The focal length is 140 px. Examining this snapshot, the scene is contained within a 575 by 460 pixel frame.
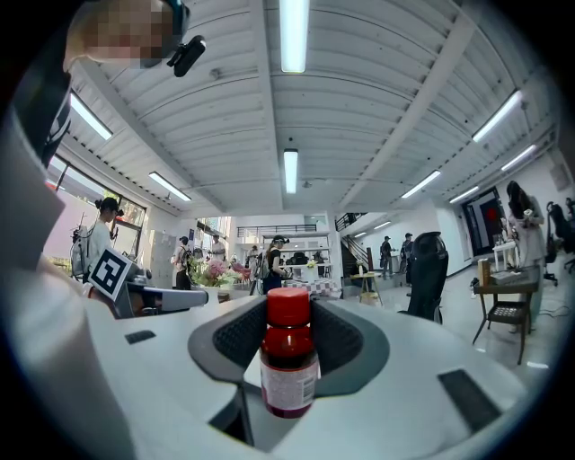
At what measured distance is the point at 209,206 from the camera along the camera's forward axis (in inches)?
169.21

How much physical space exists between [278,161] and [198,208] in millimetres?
3769

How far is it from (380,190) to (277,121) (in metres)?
3.351

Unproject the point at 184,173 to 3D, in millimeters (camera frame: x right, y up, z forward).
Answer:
(-2191, 1133, 2380)

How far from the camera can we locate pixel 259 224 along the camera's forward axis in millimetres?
4804

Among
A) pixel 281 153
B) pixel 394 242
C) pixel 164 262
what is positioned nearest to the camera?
pixel 281 153

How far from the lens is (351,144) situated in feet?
6.632

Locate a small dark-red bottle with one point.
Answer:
[290, 359]

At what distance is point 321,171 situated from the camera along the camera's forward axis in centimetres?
278.4

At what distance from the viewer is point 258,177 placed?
2.936m

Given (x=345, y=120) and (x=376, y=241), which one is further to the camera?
(x=376, y=241)

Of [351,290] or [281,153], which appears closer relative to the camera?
[281,153]

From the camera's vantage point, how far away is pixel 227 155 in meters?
2.219

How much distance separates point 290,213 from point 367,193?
2417 millimetres

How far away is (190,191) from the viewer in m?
3.167

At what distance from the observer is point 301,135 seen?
1887 mm

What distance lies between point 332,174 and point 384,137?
1338 millimetres

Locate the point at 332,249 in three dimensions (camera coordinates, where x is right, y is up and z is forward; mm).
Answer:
(1362, -672, 3900)
